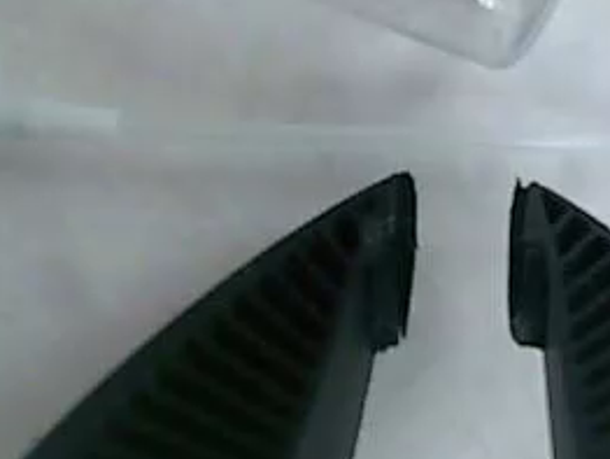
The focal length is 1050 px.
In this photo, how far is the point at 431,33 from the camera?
14.0cm

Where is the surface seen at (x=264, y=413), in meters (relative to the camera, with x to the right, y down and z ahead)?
(-0.003, 0.017, 0.102)

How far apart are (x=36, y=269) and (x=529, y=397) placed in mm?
66

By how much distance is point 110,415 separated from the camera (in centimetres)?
10.2

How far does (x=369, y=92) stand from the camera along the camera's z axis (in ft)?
0.461

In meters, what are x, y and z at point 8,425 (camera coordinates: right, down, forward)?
(-0.036, 0.024, 0.144)

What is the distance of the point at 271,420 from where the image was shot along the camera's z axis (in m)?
0.100

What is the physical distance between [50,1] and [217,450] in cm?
7.0

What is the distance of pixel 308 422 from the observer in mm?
101

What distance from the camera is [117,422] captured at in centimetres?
10.1

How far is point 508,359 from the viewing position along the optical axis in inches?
5.59

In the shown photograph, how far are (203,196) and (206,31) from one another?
0.022 m

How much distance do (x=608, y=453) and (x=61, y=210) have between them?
0.268 feet

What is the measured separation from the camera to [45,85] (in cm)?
14.3

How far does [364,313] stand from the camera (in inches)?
4.87

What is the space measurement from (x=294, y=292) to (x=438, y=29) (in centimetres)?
4.5

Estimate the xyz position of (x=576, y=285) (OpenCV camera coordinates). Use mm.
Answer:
(29, 6, 113)
